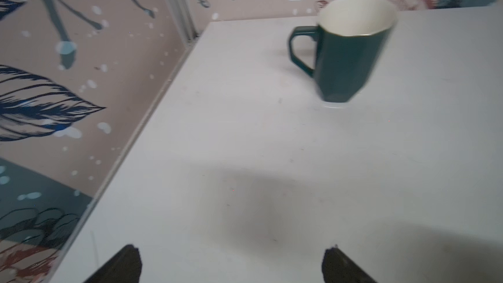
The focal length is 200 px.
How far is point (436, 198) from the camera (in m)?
0.211
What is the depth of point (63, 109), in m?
0.324
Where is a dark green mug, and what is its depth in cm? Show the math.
Position in the image: (357, 20)
Edges: (322, 8), (372, 68)
Size in pixels = √((372 − 322)² + (68 − 8)²) = 78 px
Physical size ≈ 9.8 cm
Depth = focal length × physical size / size in pixels = 200 × 9.8 / 78 = 25.1 cm
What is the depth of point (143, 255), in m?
0.245
